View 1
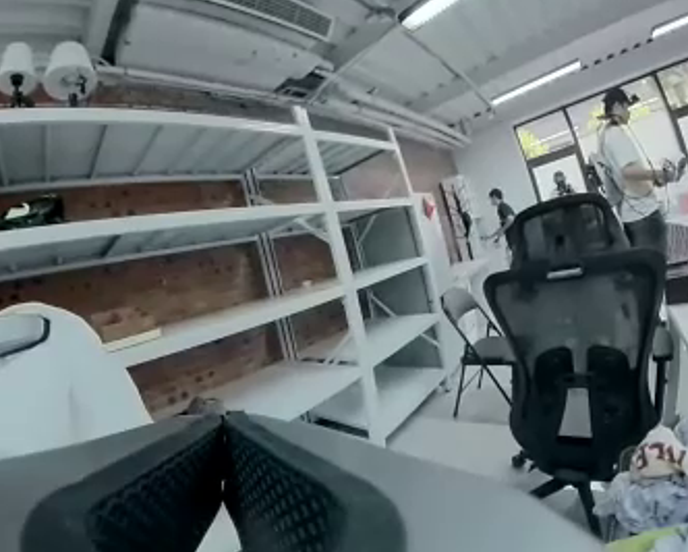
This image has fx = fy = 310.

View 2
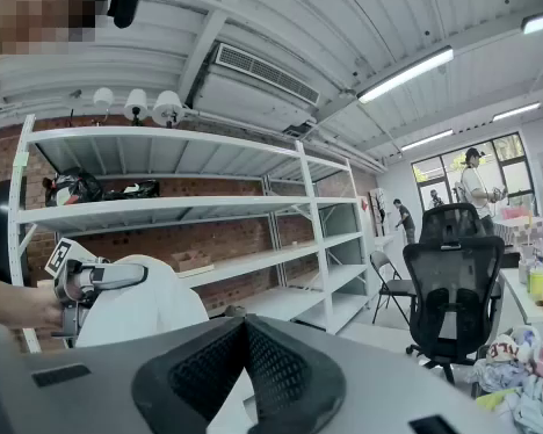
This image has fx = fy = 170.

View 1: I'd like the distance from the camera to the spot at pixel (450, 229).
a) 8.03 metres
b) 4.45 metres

b

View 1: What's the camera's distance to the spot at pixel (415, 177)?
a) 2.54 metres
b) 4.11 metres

b

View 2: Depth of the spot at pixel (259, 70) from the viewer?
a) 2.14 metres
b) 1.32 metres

b

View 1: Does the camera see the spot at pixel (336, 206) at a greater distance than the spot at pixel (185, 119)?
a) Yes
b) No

a

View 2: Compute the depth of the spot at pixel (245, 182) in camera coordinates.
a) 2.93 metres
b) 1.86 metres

b

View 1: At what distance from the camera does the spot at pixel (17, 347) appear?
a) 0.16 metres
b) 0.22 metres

a

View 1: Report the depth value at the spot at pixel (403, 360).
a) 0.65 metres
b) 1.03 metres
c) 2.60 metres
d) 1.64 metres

c

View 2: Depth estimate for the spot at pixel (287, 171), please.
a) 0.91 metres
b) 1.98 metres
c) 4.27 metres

b

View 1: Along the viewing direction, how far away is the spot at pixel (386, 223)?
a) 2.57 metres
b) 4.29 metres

a

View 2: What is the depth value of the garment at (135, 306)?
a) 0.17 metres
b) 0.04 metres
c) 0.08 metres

a

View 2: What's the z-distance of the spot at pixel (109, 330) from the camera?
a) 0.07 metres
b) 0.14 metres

b

